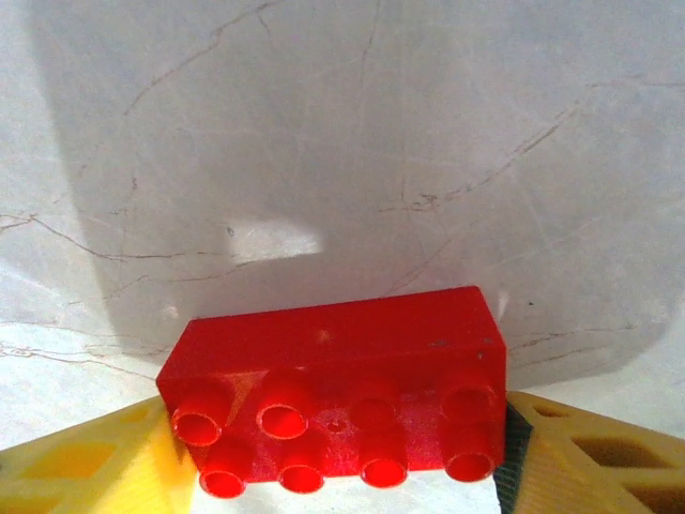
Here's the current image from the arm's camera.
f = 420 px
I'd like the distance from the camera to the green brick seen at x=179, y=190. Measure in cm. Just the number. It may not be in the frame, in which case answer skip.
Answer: skip
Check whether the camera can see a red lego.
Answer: yes
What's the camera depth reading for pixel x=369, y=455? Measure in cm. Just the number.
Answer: 8.0
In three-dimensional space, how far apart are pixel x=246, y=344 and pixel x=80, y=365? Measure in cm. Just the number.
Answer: 4.9
